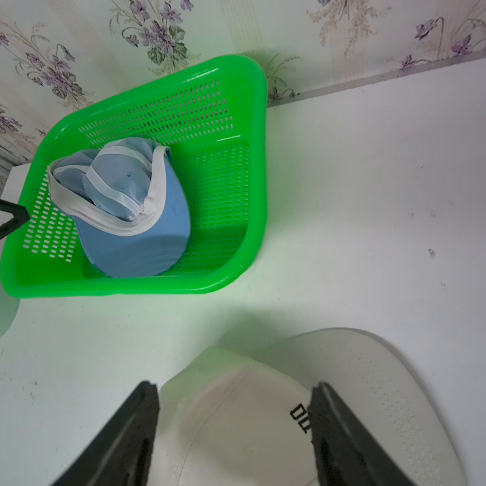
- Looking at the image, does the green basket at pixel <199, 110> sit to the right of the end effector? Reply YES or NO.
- NO
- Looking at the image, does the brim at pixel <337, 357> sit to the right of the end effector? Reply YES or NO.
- YES
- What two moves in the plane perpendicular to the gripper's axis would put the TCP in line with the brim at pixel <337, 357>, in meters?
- 0.105 meters to the right, then 0.125 meters down
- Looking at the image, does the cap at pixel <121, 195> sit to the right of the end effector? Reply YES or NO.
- NO
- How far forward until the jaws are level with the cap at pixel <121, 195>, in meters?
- approximately 0.313 meters
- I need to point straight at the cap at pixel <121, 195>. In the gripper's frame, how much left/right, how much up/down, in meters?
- 0.156 meters to the left, then 0.031 meters down
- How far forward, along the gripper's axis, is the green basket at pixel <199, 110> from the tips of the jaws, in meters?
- approximately 0.347 meters
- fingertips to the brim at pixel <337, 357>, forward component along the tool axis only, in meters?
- approximately 0.129 meters
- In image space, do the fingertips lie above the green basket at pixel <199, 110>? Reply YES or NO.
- NO
